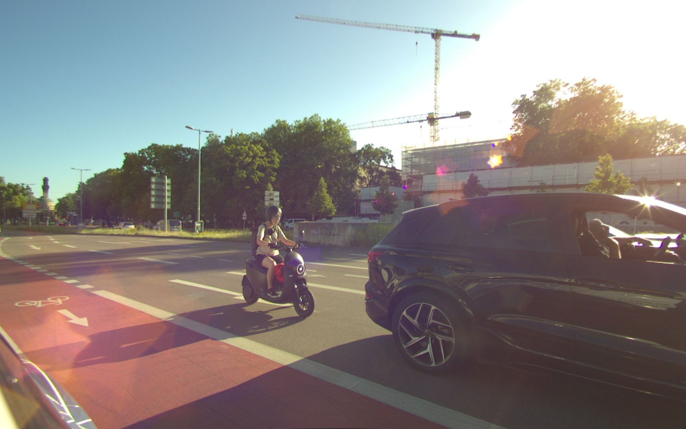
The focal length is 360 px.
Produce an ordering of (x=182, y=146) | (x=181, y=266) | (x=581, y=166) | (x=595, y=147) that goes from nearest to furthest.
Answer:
(x=181, y=266) < (x=581, y=166) < (x=595, y=147) < (x=182, y=146)

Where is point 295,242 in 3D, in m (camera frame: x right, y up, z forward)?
(-0.69, -0.47, 5.86)

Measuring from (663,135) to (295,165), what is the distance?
65.6 m

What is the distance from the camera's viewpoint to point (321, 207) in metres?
40.6

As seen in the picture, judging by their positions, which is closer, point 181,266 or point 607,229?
point 607,229

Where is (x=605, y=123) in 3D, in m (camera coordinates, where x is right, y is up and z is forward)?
(37.97, 12.42, 50.49)

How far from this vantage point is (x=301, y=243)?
5.79 meters

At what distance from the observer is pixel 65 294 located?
718cm

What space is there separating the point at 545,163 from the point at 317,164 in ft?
134

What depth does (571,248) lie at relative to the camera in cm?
275

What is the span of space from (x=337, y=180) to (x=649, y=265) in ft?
249

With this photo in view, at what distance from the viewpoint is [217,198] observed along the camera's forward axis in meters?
60.0

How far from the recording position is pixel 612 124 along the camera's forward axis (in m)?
47.5

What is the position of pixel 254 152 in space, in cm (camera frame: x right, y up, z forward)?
(-1489, 1065, 6398)

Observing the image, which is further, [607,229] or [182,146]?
[182,146]

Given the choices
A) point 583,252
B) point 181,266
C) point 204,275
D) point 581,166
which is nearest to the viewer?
point 583,252

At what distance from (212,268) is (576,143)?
53253mm

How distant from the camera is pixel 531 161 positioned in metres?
52.5

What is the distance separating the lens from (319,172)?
78.4 m

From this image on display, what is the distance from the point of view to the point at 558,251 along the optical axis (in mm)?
2808

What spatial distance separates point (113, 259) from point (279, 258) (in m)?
11.1

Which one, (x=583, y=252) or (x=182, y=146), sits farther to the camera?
(x=182, y=146)

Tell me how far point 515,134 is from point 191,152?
2503 inches
